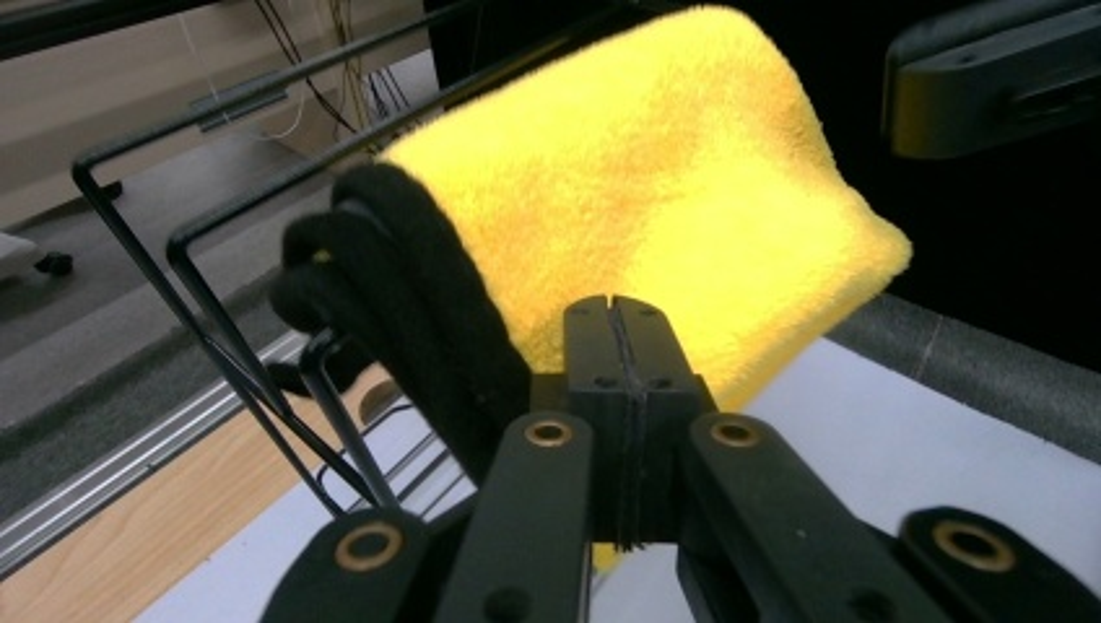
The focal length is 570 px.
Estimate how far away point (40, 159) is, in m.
1.017
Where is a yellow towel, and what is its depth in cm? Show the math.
Location: (632, 177)
Opposite edges: (553, 63), (769, 374)
Apparent size = sqrt((769 - 553)^2 + (374 - 63)^2) = 379 px
Actual size: about 9.0 cm
Depth = focal length * actual size / apparent size = 570 * 9.0 / 379 = 13.5 cm
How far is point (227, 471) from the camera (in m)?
0.391
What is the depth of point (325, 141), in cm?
159.0
